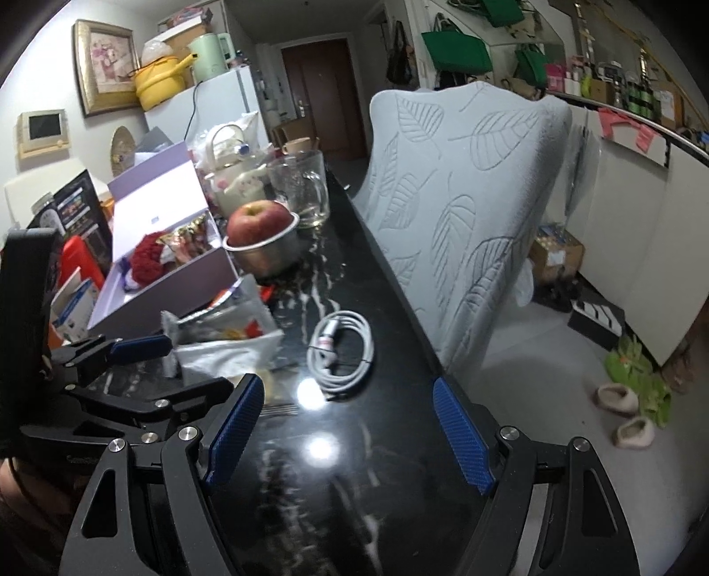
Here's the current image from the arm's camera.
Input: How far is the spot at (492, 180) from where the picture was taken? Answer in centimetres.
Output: About 24.9 centimetres from the camera.
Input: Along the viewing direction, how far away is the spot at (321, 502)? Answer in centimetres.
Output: That's 13.4 centimetres.
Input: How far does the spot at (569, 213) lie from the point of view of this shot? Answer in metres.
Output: It's 1.041 metres away.
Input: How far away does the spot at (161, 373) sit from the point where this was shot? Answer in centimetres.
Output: Approximately 23.2 centimetres.
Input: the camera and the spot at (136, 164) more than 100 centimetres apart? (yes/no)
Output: No
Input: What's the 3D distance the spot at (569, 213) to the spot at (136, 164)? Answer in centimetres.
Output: The distance is about 185.4 centimetres.
